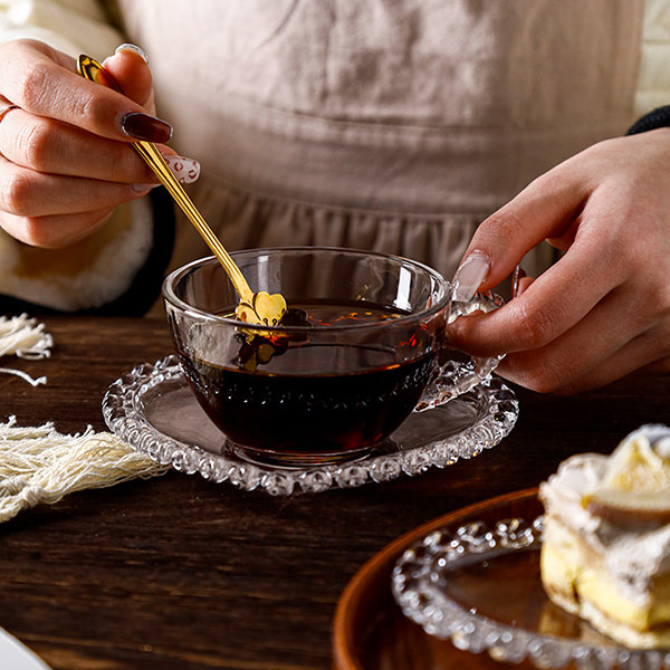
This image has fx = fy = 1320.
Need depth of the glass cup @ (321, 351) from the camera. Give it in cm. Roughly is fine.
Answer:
around 41 centimeters
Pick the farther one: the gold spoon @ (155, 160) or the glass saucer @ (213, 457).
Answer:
the gold spoon
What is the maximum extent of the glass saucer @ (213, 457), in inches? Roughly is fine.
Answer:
around 5 inches
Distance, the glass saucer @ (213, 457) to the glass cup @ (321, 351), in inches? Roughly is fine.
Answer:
around 2 inches
